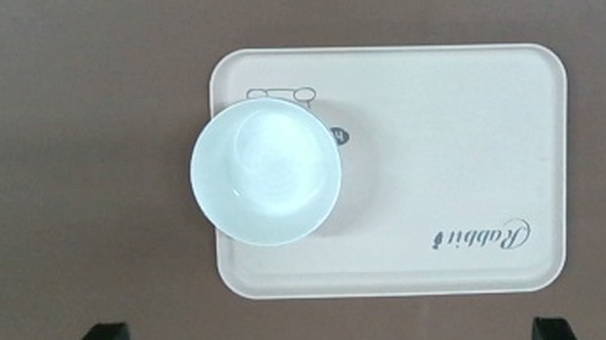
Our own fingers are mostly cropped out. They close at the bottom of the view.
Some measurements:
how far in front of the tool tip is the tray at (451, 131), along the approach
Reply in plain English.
Along the tool axis, the tray at (451, 131) sits beyond the tool tip by 0.425 metres.
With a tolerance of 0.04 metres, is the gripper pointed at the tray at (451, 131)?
No.
